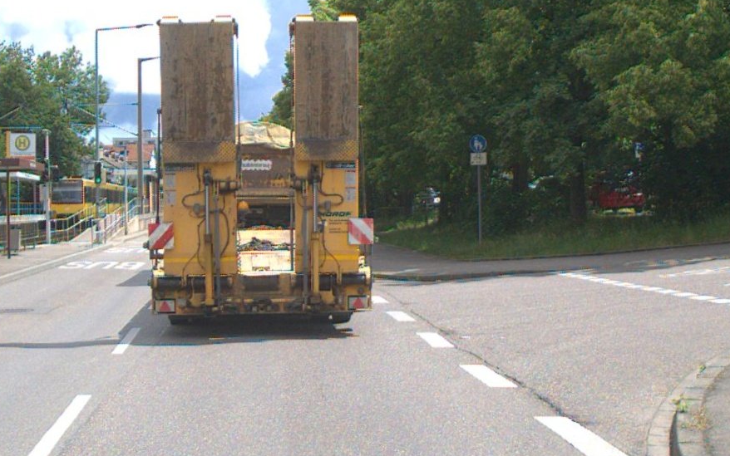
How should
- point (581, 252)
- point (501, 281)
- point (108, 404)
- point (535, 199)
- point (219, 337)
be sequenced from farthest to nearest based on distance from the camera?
1. point (535, 199)
2. point (581, 252)
3. point (501, 281)
4. point (219, 337)
5. point (108, 404)

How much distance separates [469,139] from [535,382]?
23.3 meters

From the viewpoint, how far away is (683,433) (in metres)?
8.88

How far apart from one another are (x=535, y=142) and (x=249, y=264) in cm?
1656

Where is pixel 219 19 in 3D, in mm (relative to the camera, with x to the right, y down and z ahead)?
(-1586, -2183, 14623)

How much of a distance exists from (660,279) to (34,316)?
9.63 meters

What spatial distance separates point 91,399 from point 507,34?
23.1 m

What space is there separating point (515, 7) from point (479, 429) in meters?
24.1

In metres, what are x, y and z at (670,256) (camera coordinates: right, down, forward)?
(5.71, 0.50, 25.71)

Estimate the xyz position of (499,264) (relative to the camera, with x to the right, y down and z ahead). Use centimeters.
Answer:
(282, 74, 2854)

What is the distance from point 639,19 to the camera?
27618 millimetres

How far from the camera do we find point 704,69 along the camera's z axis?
1073 inches

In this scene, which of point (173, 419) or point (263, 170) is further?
point (263, 170)

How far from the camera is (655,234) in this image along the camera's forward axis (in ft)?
96.0

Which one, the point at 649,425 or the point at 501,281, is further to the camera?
the point at 501,281

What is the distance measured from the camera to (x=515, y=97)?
108ft

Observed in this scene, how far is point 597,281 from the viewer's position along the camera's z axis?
21.7 meters

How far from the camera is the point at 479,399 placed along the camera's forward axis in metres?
10.5

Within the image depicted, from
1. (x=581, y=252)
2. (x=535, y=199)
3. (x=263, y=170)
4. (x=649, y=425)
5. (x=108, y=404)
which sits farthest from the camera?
(x=535, y=199)

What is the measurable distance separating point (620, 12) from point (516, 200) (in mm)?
17434

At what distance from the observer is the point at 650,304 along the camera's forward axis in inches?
677

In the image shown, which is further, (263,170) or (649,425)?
(263,170)

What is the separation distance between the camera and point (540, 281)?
74.9 feet
